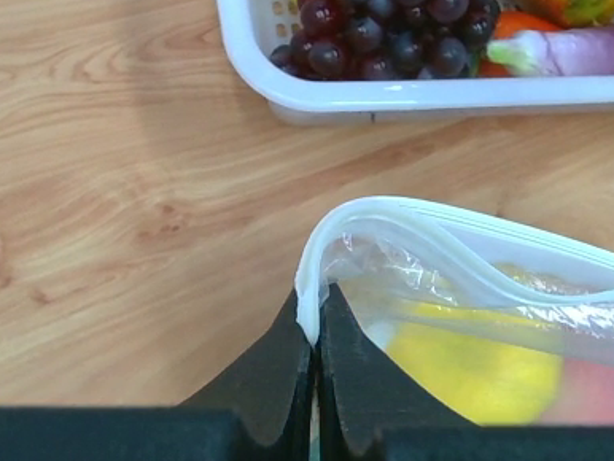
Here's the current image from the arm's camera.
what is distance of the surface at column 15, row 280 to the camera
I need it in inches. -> about 12.4 inches
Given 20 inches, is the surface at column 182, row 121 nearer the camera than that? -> yes
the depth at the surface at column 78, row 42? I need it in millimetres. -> about 355 millimetres
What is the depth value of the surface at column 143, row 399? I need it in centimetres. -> about 31.2 centimetres
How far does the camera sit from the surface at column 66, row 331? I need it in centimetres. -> about 31.3 centimetres
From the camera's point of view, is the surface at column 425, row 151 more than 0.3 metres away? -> yes
